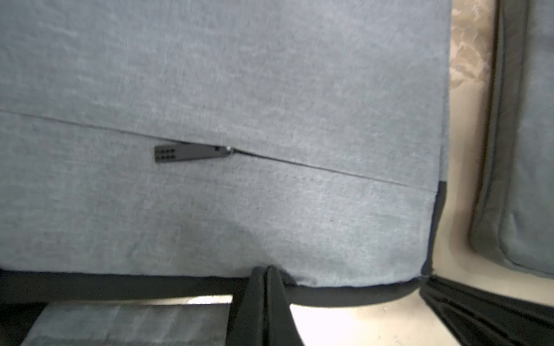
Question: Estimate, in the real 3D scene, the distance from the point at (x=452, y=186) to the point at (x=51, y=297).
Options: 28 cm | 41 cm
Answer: 28 cm

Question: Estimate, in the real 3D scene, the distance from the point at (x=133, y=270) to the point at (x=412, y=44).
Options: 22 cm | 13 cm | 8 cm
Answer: 22 cm

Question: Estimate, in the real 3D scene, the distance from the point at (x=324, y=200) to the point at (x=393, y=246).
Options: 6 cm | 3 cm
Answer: 6 cm

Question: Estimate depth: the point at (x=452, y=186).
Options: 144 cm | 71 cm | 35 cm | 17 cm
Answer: 17 cm

